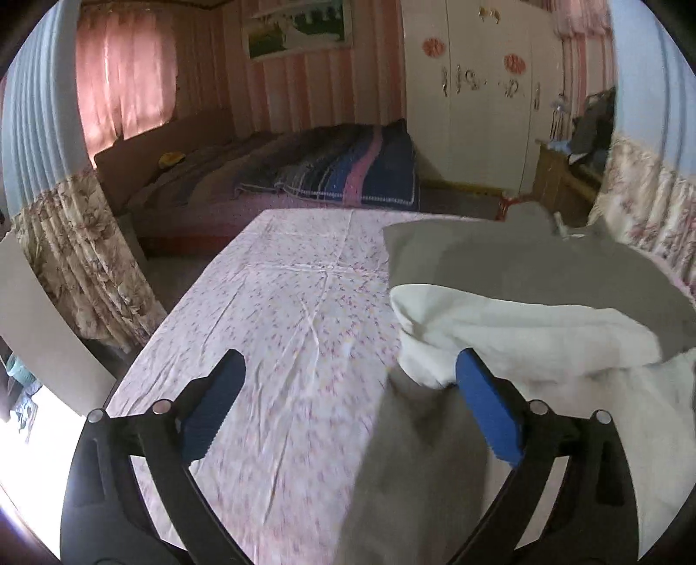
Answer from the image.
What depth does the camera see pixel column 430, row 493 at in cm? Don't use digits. twelve centimetres
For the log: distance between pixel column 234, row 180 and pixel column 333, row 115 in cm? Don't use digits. one hundred ninety centimetres
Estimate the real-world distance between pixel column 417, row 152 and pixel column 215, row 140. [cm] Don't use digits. two hundred twenty-nine centimetres
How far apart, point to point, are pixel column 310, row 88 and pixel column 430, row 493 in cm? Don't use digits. three hundred thirty-three centimetres
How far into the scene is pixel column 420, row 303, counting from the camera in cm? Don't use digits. twenty-four centimetres
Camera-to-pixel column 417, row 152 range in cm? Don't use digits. two hundred twenty-five centimetres
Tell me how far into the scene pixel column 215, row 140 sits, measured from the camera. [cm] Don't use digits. two hundred fifty-nine centimetres
